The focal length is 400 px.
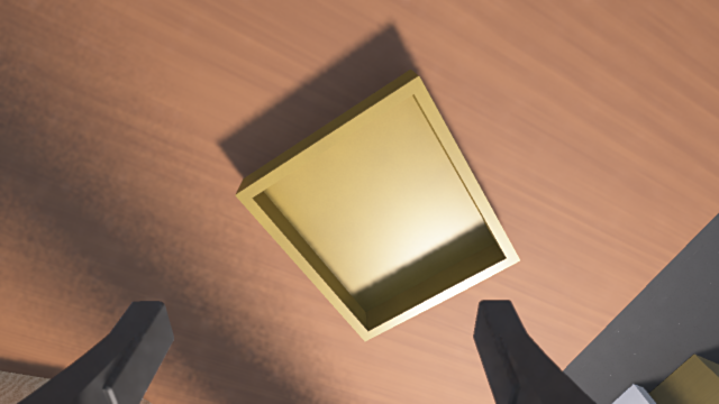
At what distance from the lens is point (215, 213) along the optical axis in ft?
0.765

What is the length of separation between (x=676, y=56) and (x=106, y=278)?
346 millimetres

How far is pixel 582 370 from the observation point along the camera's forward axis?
53.09 inches

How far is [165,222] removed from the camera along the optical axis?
23.4cm

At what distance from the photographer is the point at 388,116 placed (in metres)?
0.212

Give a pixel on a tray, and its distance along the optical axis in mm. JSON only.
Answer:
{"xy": [381, 210], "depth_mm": 236}

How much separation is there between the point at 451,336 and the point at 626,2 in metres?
0.224

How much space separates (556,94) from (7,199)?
302 millimetres

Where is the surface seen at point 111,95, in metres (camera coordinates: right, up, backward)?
(-0.123, 0.053, -0.201)

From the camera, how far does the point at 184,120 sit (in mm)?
208

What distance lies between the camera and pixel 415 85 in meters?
0.188

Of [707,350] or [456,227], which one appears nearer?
[456,227]

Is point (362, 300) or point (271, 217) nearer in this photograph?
point (271, 217)

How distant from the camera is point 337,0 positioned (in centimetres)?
18.9

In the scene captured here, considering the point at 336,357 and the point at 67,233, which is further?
the point at 336,357

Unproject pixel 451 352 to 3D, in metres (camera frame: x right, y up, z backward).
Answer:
(0.067, -0.111, -0.297)

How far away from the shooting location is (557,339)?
0.298m

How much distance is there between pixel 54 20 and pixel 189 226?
11.6 cm
